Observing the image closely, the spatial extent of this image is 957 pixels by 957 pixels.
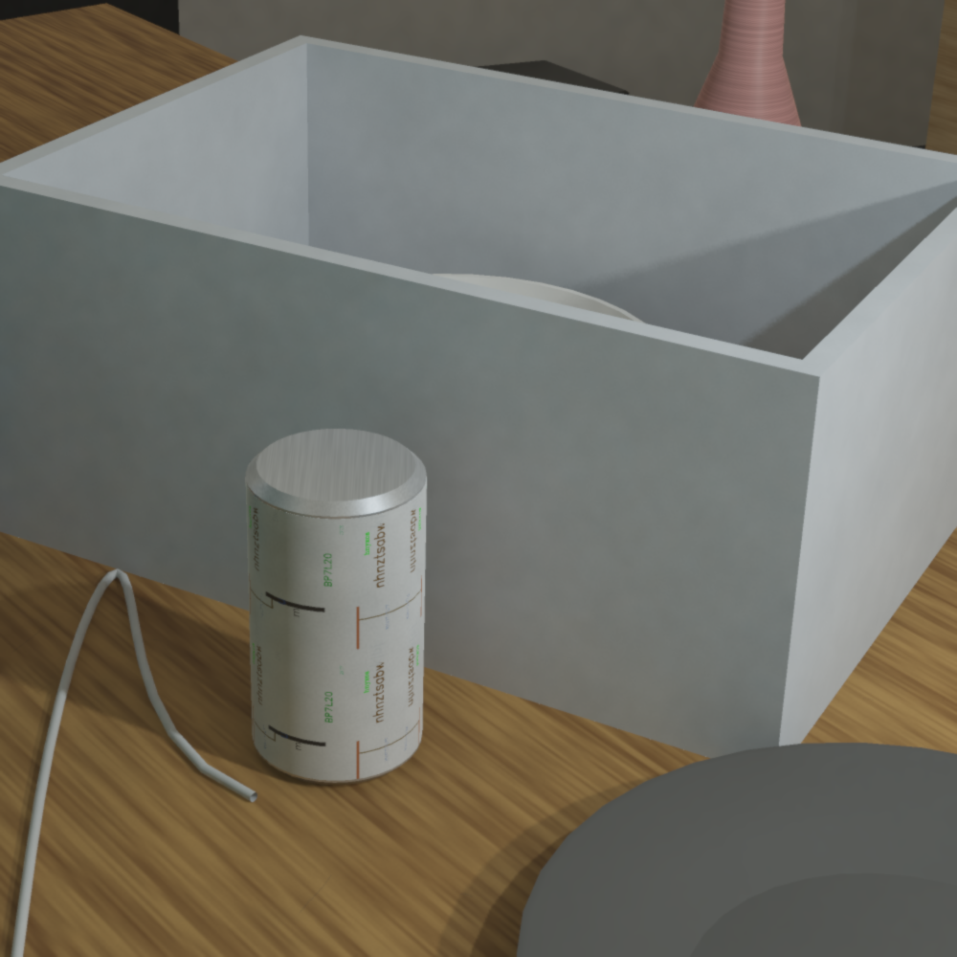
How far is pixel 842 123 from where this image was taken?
434.8 centimetres

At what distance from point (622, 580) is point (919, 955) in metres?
0.180

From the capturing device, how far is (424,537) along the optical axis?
77.9 cm

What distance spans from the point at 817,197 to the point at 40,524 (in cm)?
38.7

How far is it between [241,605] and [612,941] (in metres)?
0.272

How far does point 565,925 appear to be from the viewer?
703 mm

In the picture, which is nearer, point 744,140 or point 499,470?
point 499,470

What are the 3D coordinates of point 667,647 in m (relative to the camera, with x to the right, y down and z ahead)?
(0.073, 0.065, 0.812)

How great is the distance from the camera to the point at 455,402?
814mm

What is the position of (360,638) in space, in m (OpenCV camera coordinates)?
(-0.043, 0.058, 0.768)

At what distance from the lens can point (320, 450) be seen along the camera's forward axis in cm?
78.0

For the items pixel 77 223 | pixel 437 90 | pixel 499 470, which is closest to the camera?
pixel 499 470

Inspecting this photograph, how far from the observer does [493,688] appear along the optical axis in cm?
86.3

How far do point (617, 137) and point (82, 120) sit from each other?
600 mm

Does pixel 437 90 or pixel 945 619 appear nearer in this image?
pixel 945 619

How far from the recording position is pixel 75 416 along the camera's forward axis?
91.5 centimetres

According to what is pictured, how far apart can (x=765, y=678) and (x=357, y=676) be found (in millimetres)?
154

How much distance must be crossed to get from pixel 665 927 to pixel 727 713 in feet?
0.376

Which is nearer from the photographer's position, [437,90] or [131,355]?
[131,355]

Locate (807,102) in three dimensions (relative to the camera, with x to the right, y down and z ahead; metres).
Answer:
(0.667, -0.763, 4.291)

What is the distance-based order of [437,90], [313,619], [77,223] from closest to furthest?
[313,619], [77,223], [437,90]

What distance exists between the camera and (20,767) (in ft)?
2.642

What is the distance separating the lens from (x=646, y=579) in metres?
0.804
